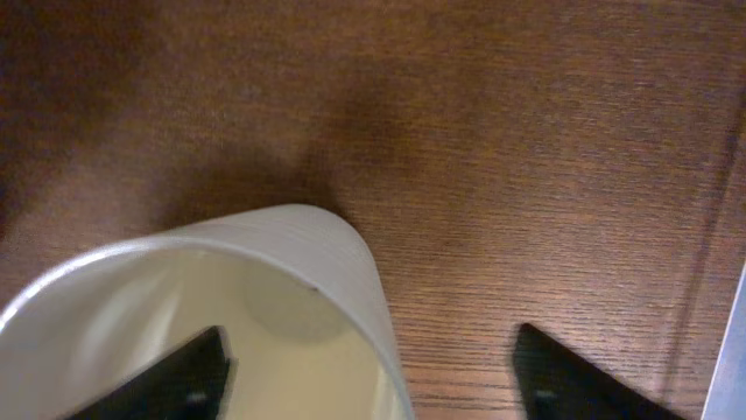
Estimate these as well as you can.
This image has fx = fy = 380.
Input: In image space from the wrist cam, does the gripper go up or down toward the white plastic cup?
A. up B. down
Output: A.
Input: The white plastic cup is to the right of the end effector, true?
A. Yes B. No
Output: B.
